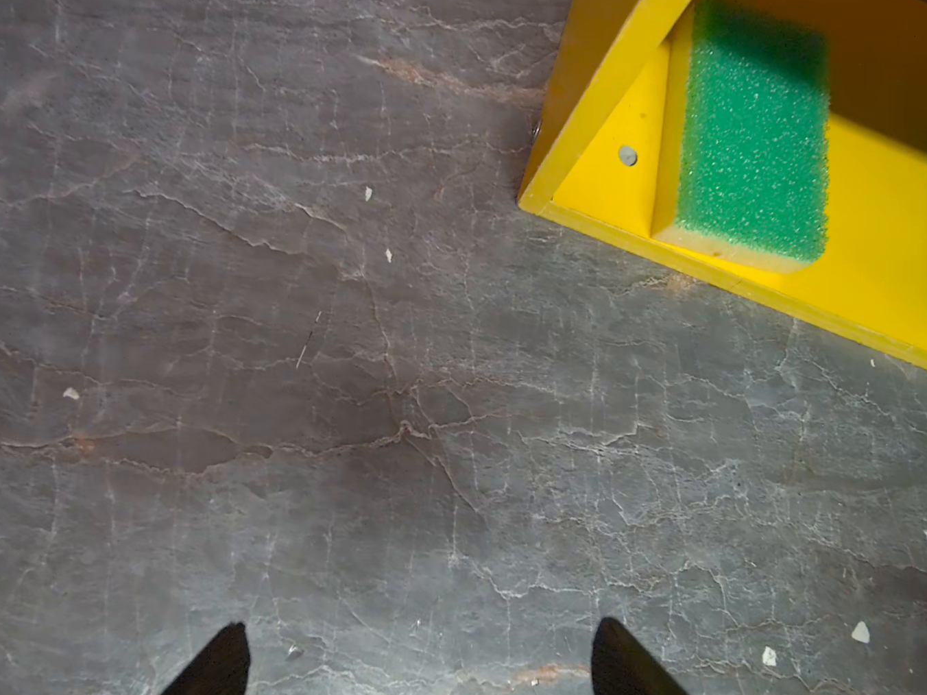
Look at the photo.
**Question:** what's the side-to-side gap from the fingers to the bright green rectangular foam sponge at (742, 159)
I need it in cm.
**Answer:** For the bright green rectangular foam sponge at (742, 159): 14.2 centimetres right.

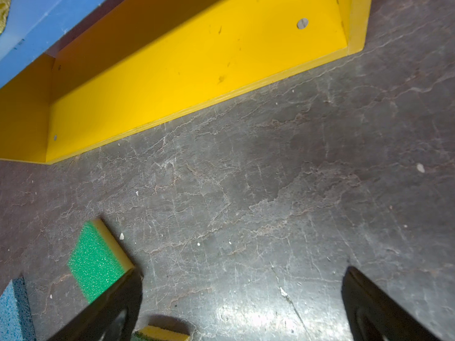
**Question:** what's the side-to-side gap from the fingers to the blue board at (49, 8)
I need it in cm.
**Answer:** For the blue board at (49, 8): 10.5 centimetres left.

